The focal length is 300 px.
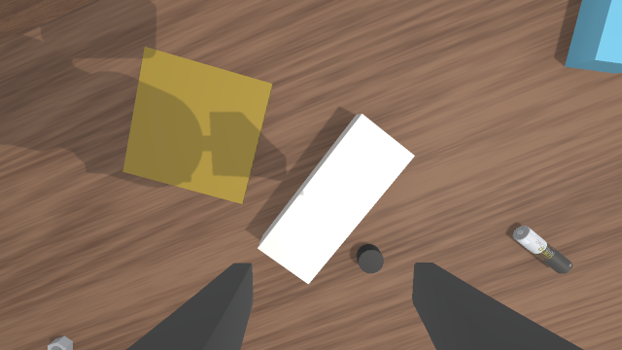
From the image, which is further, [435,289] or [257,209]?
[257,209]

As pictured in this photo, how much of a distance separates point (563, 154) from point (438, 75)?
0.123 metres

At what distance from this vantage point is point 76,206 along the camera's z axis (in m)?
0.251

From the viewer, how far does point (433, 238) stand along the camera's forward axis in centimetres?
25.5

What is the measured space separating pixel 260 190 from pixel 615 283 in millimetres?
323

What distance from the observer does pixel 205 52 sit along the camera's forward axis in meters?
0.229

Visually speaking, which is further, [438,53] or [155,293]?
[155,293]

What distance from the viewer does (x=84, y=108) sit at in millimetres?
237

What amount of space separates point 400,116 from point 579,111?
5.61 inches

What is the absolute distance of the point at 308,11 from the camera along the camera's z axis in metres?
0.224

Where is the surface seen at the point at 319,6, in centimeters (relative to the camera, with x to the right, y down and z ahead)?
(0.6, -12.7, 22.3)

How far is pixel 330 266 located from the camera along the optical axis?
260 millimetres

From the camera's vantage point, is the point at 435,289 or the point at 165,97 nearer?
the point at 435,289

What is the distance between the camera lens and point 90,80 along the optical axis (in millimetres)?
233

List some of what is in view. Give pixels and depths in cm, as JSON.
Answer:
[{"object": "cap", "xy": [369, 259], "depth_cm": 24.5}, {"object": "block", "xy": [334, 198], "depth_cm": 22.0}, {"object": "battery", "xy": [542, 250], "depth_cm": 24.1}, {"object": "nut", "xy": [61, 344], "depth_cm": 26.5}, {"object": "tile", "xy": [195, 125], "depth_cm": 23.5}]

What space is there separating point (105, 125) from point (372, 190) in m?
0.219

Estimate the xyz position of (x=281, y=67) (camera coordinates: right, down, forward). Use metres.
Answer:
(-0.023, -0.084, 0.231)

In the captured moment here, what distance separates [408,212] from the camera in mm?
251
